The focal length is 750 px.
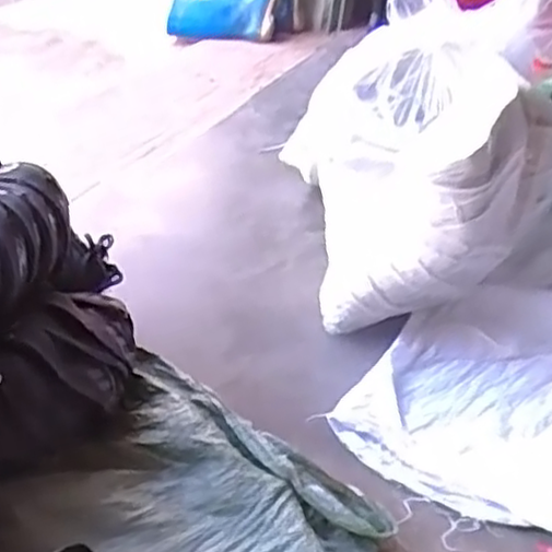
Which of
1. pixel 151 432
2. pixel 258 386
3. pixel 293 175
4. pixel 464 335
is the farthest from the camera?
pixel 293 175

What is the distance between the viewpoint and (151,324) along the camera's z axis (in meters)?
1.23

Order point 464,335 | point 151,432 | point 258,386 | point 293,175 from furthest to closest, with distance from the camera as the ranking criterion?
point 293,175 → point 464,335 → point 258,386 → point 151,432

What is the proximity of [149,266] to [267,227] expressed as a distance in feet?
0.99

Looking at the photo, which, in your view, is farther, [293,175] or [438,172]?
[293,175]

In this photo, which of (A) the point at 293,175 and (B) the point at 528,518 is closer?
(B) the point at 528,518

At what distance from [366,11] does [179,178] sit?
1.30 m

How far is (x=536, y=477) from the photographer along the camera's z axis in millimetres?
1061

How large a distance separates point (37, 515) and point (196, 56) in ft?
5.98

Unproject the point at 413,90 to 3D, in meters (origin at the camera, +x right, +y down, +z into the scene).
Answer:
(0.219, -0.297, 1.332)

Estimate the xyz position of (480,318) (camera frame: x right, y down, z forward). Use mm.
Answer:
(347, 80, 1363)

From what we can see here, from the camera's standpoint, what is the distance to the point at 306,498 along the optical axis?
93.1cm

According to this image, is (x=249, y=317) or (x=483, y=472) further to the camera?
(x=249, y=317)

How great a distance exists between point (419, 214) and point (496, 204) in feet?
0.38

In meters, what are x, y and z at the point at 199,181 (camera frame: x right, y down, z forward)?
(-0.172, -0.202, 1.699)

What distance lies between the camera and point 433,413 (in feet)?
3.81

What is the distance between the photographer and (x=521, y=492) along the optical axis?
103.5 cm

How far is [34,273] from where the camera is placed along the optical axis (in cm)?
90.6

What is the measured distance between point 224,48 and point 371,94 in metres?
1.17

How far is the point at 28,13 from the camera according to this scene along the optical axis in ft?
8.30

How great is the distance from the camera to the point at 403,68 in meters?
1.36

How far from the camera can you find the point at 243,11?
249.9cm

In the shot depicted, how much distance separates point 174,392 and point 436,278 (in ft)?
1.56
